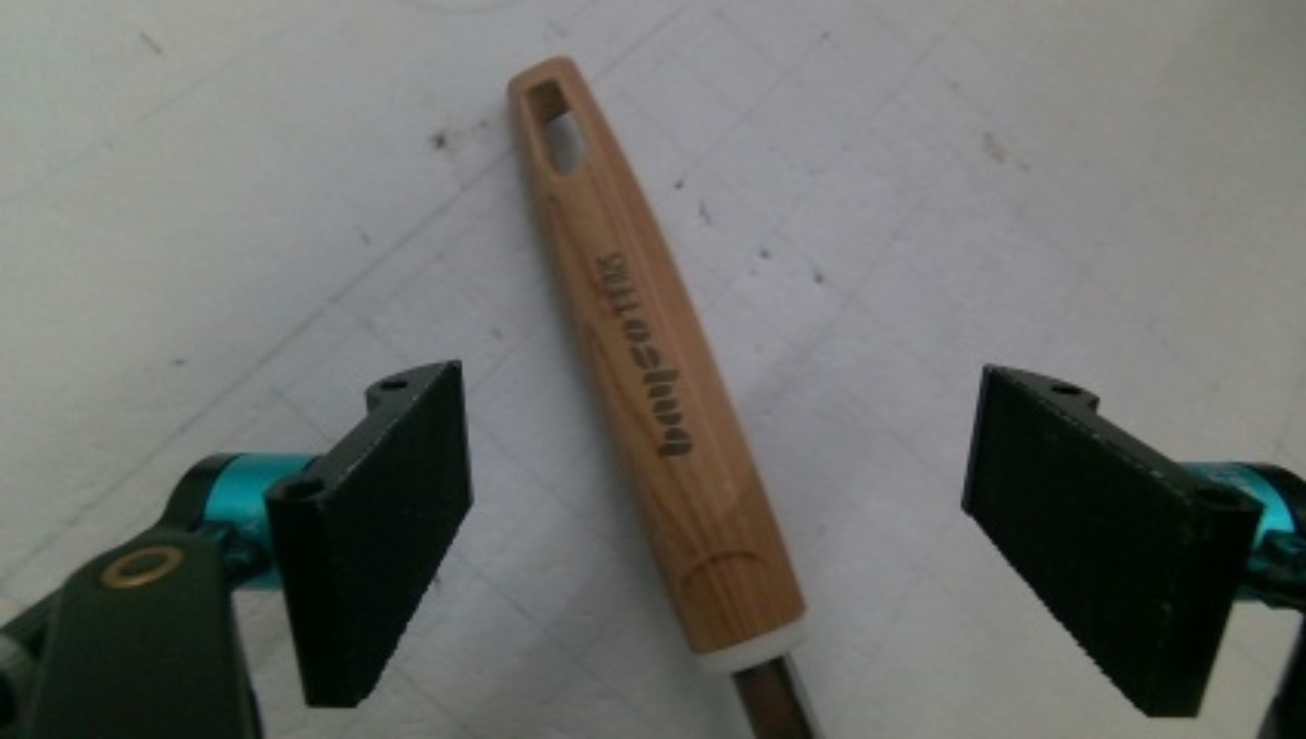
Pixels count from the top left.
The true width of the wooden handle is 2.1 cm.
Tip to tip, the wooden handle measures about 11.8 cm.
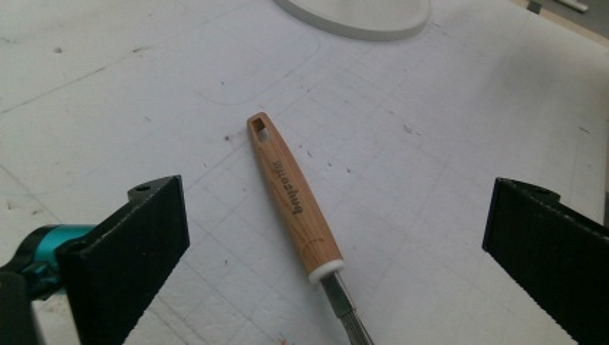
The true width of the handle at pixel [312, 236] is 2.2 cm.
